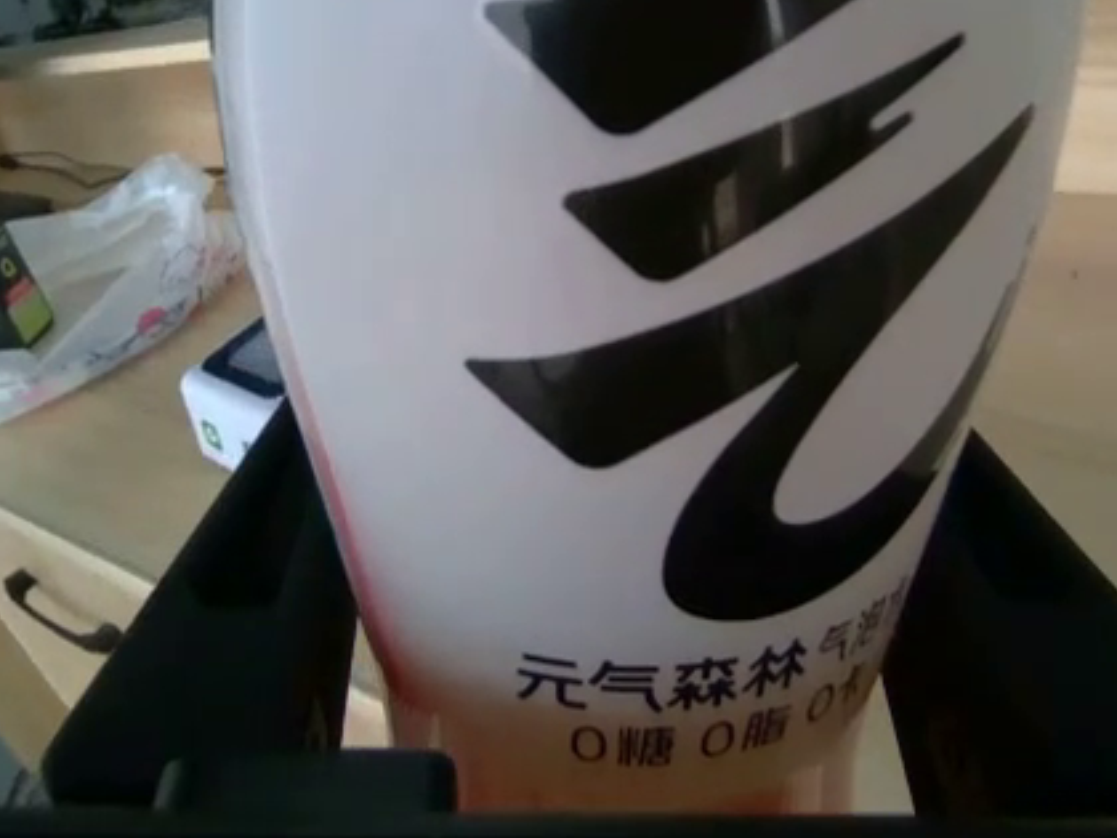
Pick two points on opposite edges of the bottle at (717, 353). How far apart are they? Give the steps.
Real size ≈ 5.5 cm
Edges: (280, 353), (990, 353)
Size in the image = 990 − 280 = 710 px
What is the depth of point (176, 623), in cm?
7.7
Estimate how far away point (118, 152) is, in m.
1.113
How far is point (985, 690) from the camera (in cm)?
7.5
